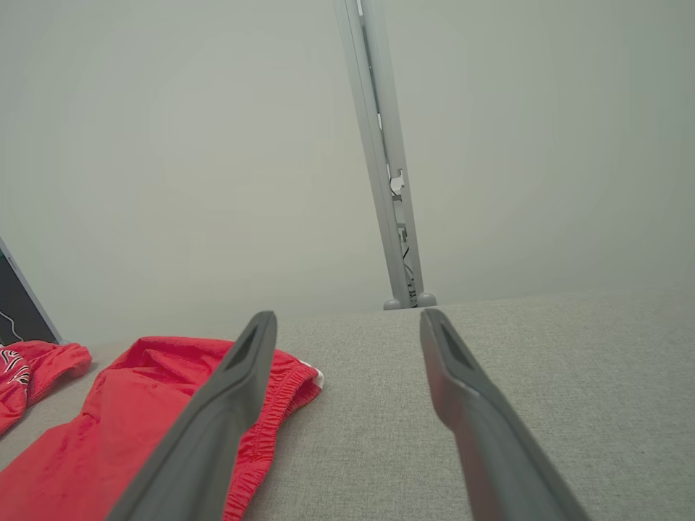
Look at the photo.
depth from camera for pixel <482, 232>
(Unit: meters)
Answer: approximately 0.679 meters
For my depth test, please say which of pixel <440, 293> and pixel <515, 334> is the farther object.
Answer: pixel <440, 293>
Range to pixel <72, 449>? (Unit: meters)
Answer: approximately 0.265 meters
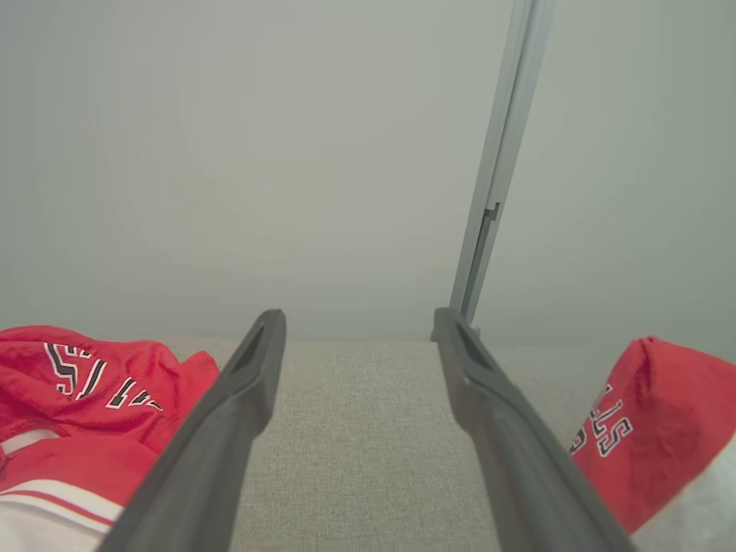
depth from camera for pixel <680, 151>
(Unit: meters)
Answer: approximately 0.709 meters
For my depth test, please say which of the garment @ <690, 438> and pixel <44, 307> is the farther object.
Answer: pixel <44, 307>
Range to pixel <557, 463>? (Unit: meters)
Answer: approximately 0.060 meters
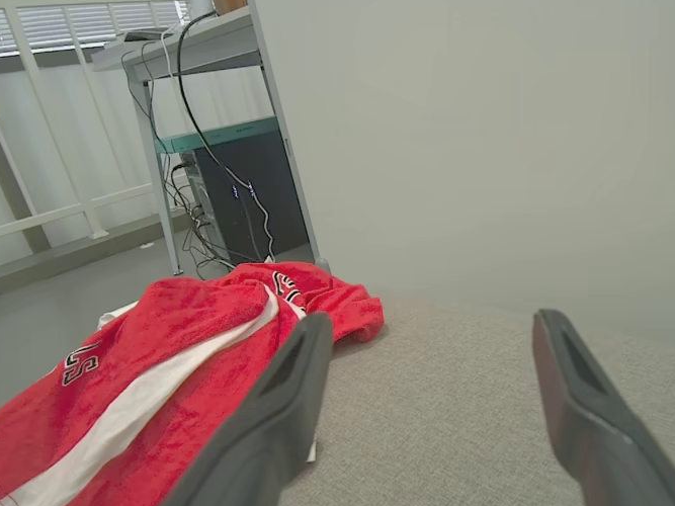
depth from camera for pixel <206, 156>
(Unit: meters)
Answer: approximately 1.677 meters
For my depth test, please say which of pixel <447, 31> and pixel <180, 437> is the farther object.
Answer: pixel <447, 31>
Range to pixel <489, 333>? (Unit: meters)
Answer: approximately 0.427 meters
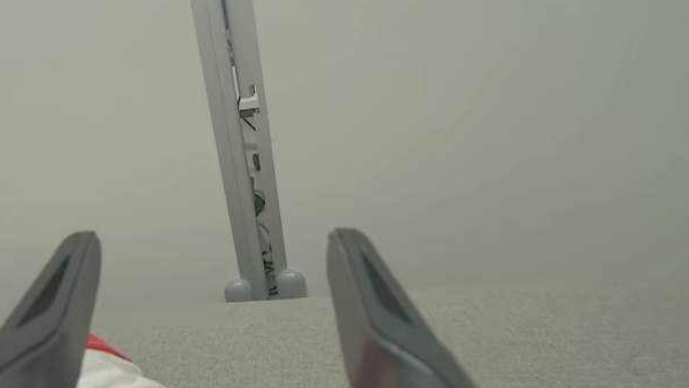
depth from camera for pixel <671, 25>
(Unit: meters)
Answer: approximately 0.699 meters
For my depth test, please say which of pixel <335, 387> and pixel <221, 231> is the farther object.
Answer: pixel <221, 231>
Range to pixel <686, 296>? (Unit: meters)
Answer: approximately 0.452 meters
